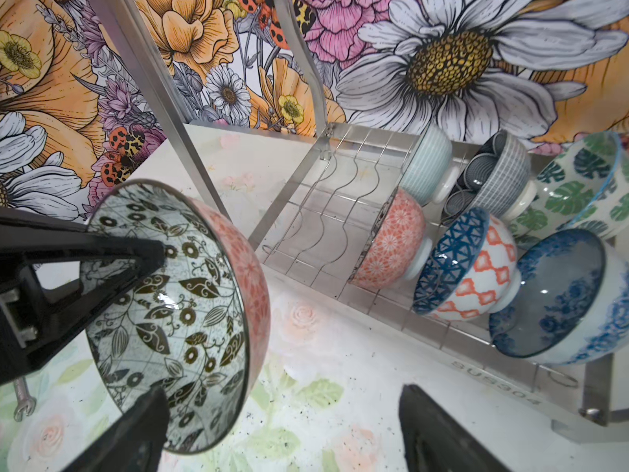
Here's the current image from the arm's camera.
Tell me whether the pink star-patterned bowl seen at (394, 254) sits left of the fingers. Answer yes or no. No.
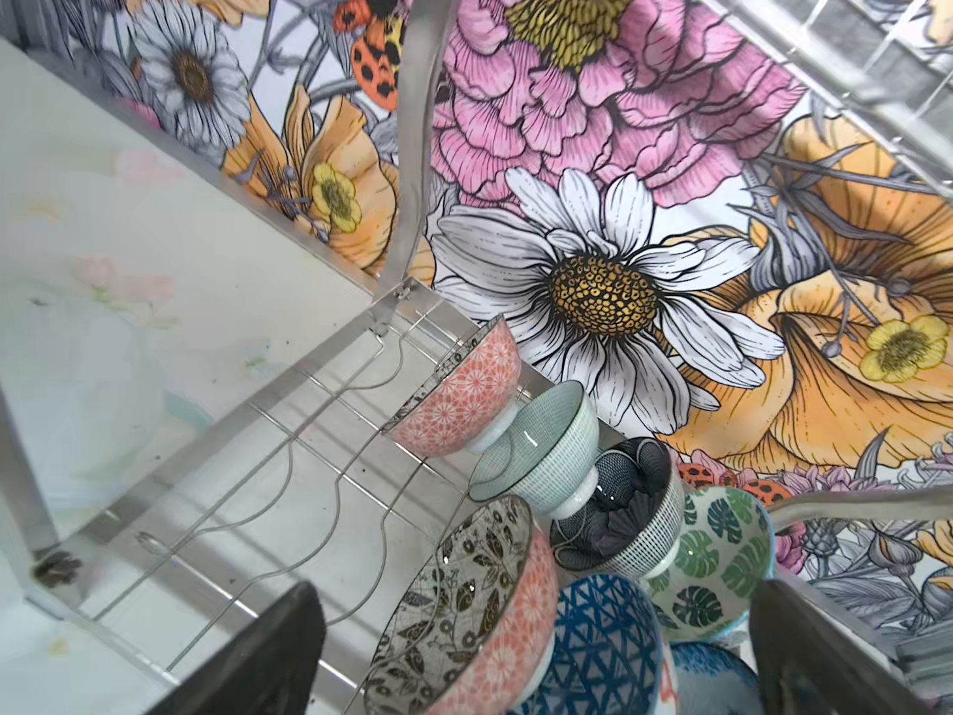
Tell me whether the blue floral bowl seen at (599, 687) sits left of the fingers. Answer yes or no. No.
